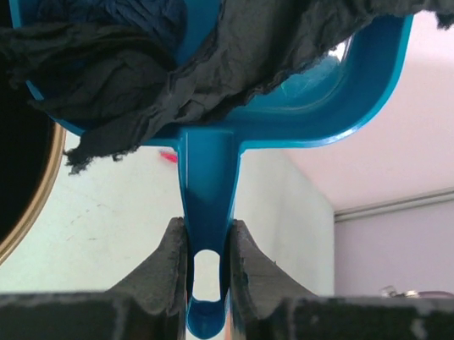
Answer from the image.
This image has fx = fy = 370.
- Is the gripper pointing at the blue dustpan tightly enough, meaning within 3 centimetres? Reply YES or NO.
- NO
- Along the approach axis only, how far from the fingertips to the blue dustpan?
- 2.2 centimetres
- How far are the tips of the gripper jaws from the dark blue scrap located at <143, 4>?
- 8.6 centimetres
